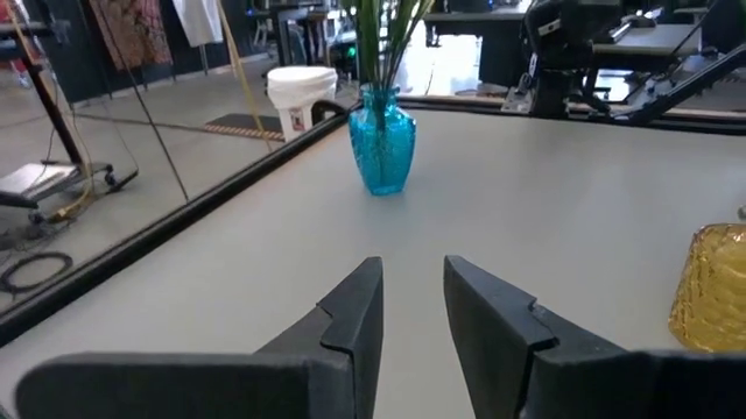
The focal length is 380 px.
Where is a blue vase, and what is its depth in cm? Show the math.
Position in the image: (381, 126)
Opposite edges: (382, 90), (382, 194)
Size in the image = 194 - 90 = 104 px
Physical size ≈ 12.5 cm
Depth = focal length · physical size / size in the image = 380 · 12.5 / 104 = 45.7 cm
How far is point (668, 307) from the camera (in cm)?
29.2
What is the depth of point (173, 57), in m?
4.808
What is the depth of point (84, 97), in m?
3.952
